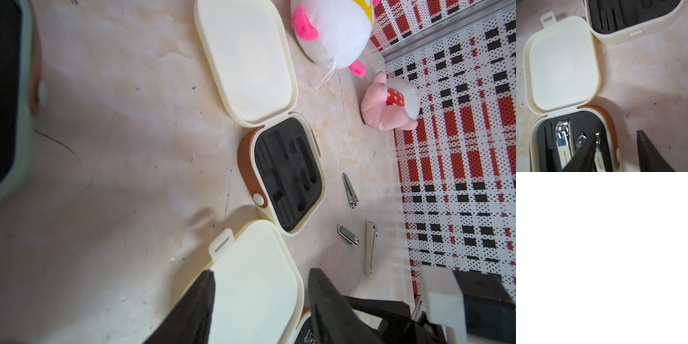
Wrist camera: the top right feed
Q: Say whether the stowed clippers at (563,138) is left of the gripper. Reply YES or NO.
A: YES
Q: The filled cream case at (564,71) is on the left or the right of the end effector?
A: left
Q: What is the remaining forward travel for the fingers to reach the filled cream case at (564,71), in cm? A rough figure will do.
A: 6 centimetres
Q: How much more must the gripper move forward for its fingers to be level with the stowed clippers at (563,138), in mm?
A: 12 millimetres
